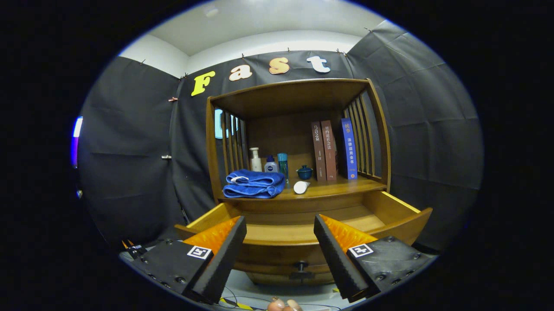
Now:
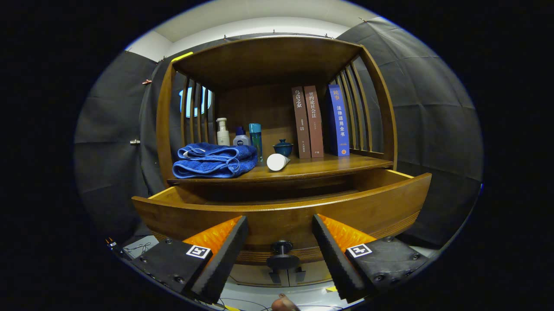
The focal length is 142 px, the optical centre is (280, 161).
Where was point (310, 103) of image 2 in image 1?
[326, 136]
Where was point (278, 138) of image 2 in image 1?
[300, 163]
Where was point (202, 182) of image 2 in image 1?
[246, 200]
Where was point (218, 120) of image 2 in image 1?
[251, 149]
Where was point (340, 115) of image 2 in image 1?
[350, 146]
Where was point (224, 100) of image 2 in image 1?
[253, 128]
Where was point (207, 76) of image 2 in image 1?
[239, 109]
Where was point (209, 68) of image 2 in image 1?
[240, 104]
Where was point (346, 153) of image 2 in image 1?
[354, 177]
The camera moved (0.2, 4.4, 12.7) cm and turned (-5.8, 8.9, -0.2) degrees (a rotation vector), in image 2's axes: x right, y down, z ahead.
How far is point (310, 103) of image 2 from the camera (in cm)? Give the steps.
In image 1: (326, 136)
Lens distortion: too large to triangulate
Depth ≈ 40.5 cm
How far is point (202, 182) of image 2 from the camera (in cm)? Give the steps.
In image 1: (246, 200)
Lens distortion: too large to triangulate
Depth ≈ 25.2 cm
